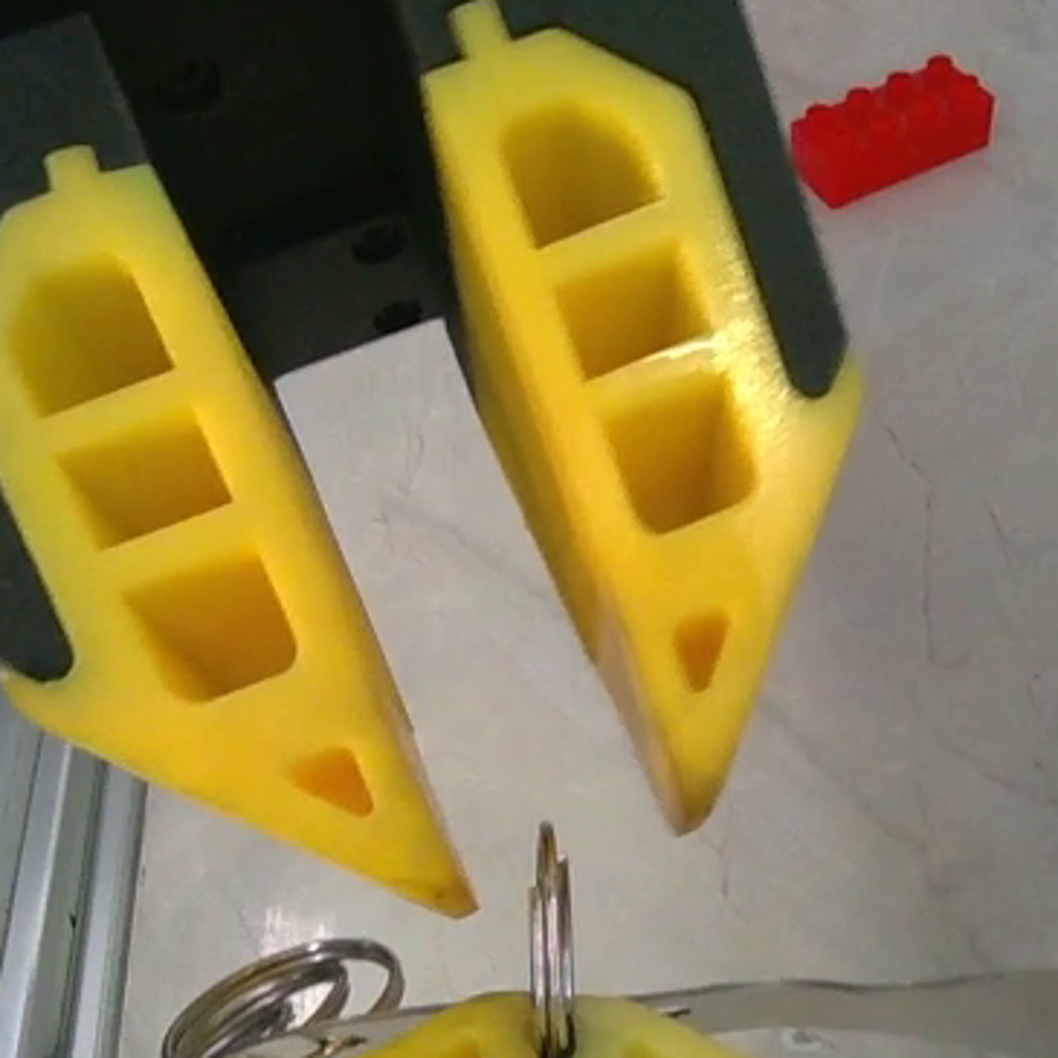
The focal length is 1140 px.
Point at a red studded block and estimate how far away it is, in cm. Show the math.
Location: (917, 123)
Edge pixels: (876, 89), (912, 174)
Span in the image = sqrt((912 - 876)**2 + (174 - 89)**2) = 92 px
True span ~ 3.2 cm
Distance from the camera = focal length * true span / span in the image = 1140 * 3.2 / 92 = 39.7 cm
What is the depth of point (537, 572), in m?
0.34
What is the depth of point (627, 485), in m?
0.09
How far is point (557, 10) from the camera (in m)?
0.09
